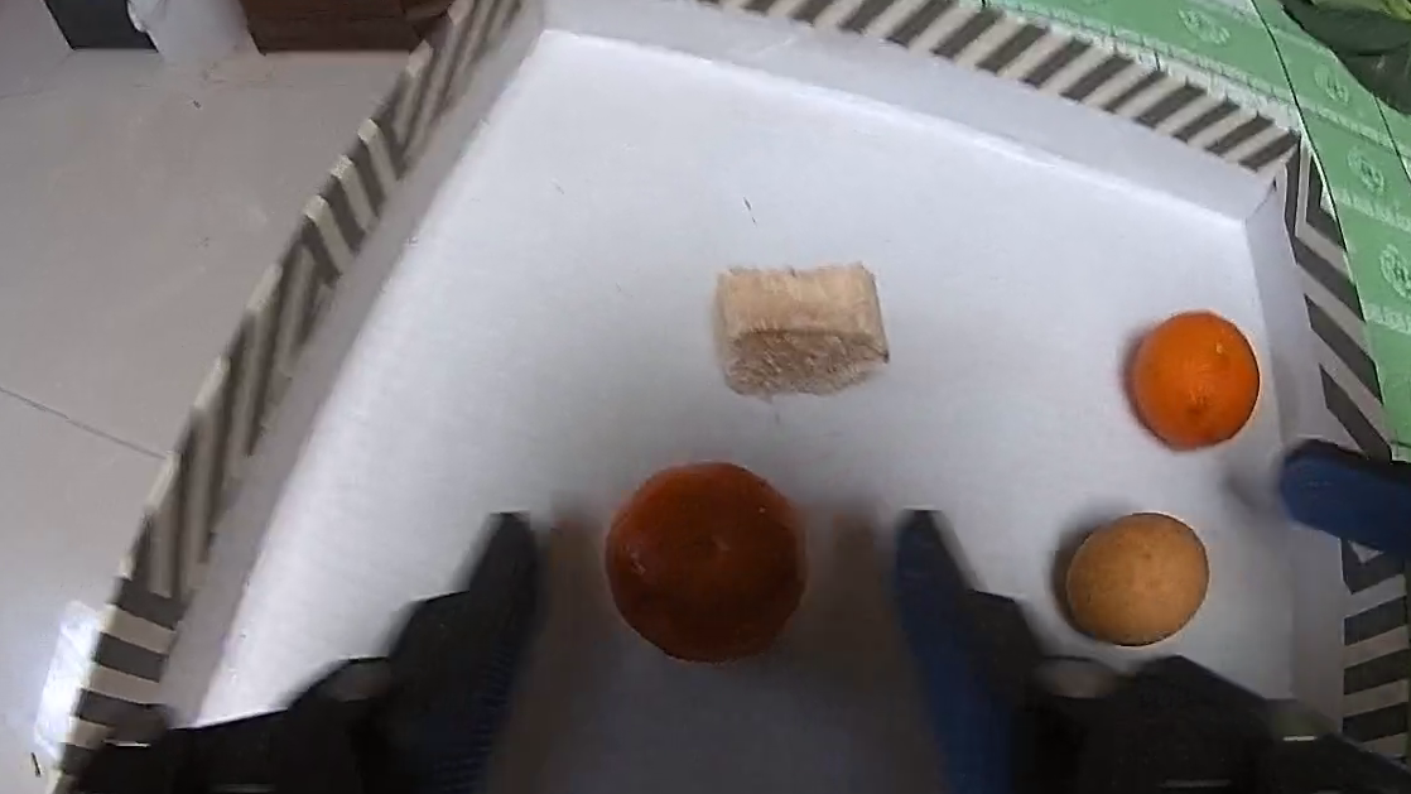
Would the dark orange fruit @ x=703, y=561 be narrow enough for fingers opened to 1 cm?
No
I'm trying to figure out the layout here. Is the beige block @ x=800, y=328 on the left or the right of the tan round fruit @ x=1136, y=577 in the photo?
Left
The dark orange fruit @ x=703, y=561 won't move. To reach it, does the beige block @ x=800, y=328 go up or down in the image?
Down
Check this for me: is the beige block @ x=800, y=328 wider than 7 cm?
No
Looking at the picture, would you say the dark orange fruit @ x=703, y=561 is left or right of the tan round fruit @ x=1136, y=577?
Left
